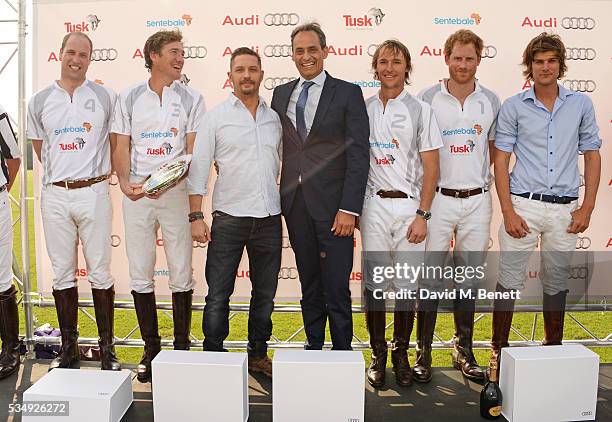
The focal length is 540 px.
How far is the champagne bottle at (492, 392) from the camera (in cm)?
266.4
